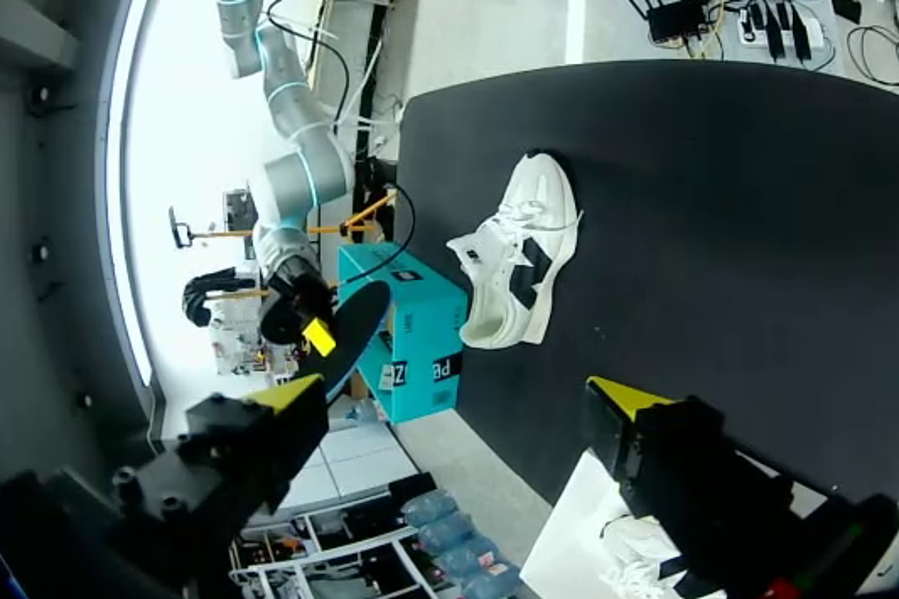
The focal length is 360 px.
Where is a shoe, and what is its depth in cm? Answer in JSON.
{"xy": [520, 248], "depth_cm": 45.3}
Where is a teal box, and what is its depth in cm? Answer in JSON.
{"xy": [412, 363], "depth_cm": 66.2}
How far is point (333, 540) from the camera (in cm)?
208.5
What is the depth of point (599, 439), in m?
0.083
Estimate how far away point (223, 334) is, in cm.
306.1
